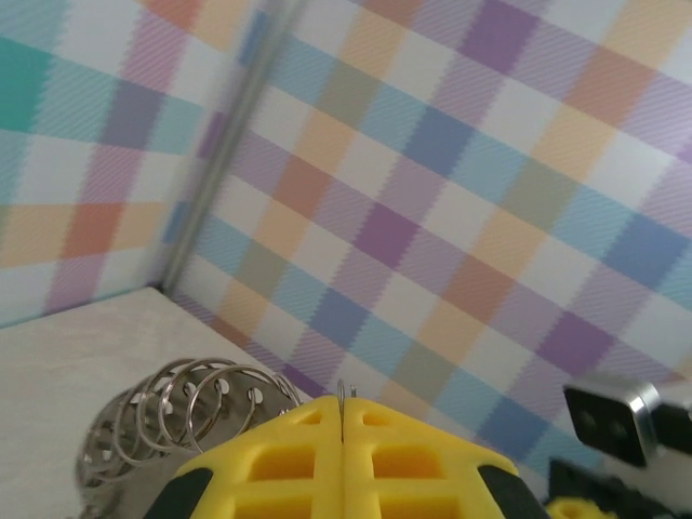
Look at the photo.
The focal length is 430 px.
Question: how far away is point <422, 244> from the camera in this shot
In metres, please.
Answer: approximately 0.717 m

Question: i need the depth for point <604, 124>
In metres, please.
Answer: approximately 0.616 m

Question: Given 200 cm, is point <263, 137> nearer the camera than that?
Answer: yes

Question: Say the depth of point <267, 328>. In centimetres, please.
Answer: approximately 82.0 cm

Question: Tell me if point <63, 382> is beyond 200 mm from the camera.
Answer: yes

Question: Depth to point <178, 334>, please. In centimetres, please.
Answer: approximately 70.1 cm

